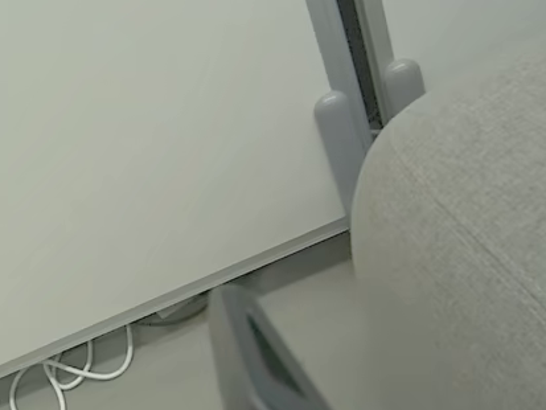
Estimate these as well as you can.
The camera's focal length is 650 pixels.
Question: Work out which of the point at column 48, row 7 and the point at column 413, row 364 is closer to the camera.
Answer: The point at column 413, row 364.

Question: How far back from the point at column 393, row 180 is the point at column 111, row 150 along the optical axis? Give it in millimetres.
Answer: 269 mm.

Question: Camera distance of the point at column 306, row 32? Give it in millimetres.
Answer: 740 mm.

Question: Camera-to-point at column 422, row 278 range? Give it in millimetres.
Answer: 396 mm.

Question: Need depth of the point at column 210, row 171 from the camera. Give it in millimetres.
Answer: 775 mm.

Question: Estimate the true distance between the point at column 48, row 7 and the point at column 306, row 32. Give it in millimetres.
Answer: 273 mm.

